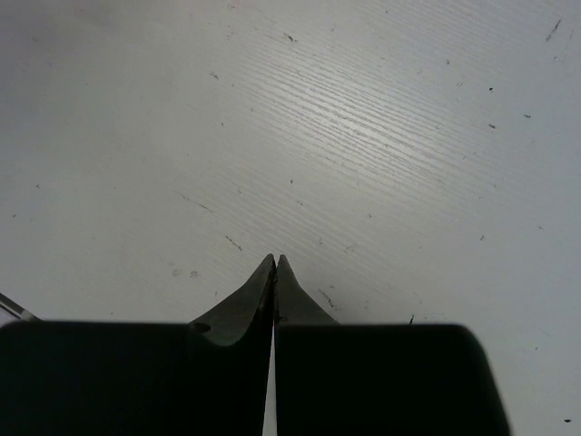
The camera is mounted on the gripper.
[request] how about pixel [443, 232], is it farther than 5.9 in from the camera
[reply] yes
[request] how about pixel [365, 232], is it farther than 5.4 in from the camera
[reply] yes
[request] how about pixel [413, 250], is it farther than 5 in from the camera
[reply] yes
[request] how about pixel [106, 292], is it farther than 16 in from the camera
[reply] no
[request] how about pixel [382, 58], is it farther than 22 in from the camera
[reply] no
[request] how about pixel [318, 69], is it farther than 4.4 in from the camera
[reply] yes
